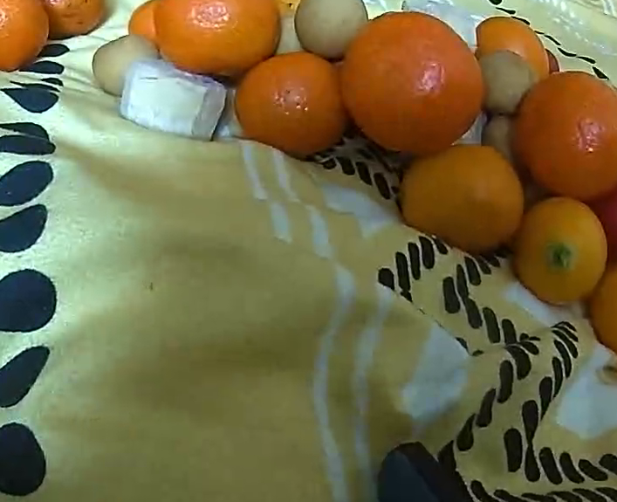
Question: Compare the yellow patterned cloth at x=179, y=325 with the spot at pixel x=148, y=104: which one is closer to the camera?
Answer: yellow patterned cloth at x=179, y=325

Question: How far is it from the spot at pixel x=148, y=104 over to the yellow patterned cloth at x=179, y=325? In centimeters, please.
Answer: 8.6

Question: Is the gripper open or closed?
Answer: Can't tell from this view

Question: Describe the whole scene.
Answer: A group of round orange fruits sits with some smaller tan round items and whitish wrapped pieces on a patterned cloth. The cloth has dark leaf-like marks and pale stripes, and much of it in the lower left is clear. A dark object pokes in at the bottom edge.

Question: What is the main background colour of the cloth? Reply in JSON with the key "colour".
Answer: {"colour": "yellow"}

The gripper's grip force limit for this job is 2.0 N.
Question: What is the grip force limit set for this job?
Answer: 2.0 N

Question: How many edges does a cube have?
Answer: A cube has 12 edges.

